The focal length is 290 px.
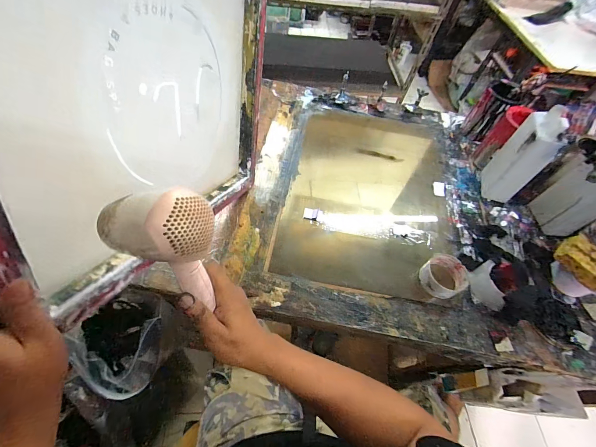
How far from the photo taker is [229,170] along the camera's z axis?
636 mm

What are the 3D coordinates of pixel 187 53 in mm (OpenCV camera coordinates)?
(-159, -245, 412)

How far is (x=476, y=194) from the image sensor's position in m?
0.750

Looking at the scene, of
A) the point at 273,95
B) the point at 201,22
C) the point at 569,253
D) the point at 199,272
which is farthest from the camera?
the point at 273,95

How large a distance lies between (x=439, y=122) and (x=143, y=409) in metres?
1.360

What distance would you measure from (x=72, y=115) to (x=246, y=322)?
29.2cm

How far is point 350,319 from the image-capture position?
0.549m

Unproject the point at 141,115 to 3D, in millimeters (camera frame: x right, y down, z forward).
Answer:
(-199, -138, 363)

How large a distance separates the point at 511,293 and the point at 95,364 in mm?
871

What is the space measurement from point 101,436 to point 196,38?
110.2cm

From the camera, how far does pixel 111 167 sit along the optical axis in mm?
350

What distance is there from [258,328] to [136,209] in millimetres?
197

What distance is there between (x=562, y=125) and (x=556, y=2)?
2081 mm

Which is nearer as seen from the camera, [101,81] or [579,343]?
[101,81]

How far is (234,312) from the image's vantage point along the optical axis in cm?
33.2

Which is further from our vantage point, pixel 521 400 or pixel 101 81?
pixel 521 400

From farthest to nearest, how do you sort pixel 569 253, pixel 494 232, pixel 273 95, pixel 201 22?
pixel 273 95
pixel 494 232
pixel 569 253
pixel 201 22

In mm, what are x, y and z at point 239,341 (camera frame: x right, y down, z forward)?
(-67, 135, 326)

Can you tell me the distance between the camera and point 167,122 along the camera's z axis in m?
0.413

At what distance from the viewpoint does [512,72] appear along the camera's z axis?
1.687 metres

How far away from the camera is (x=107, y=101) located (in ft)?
1.045

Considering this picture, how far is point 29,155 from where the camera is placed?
283 millimetres
